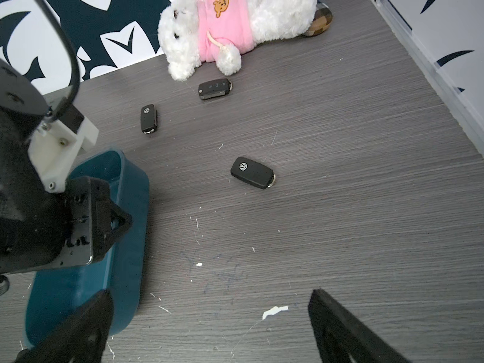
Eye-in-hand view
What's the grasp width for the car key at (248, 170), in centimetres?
3.4 centimetres.
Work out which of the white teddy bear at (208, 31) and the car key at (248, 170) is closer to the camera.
The car key.
